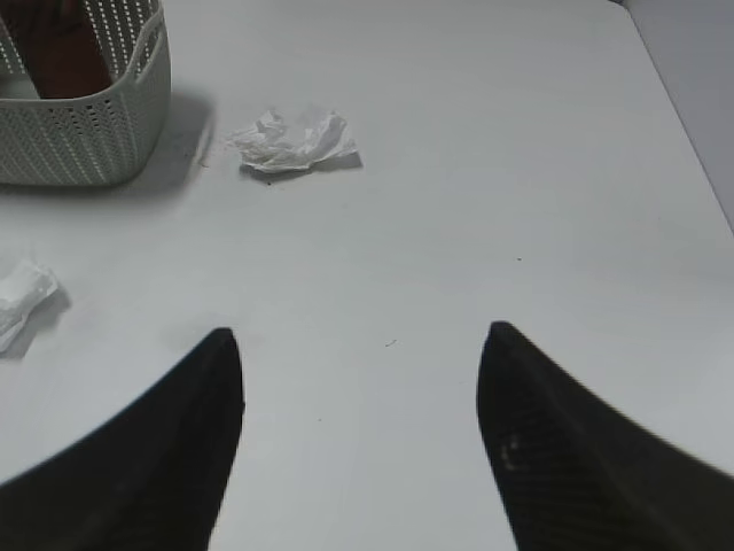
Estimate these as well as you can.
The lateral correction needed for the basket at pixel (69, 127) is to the left.
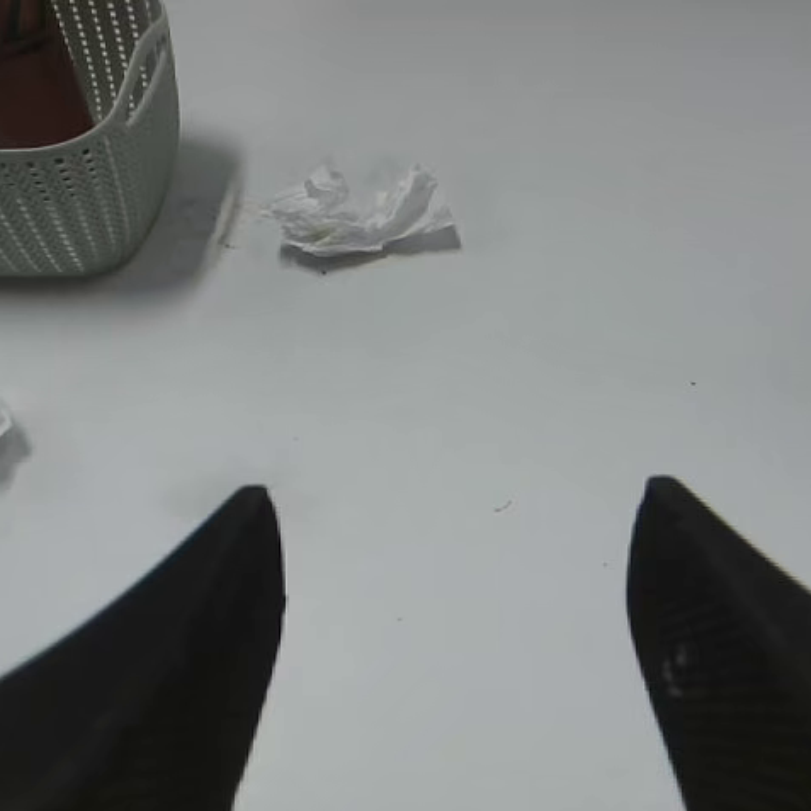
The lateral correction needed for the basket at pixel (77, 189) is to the left.
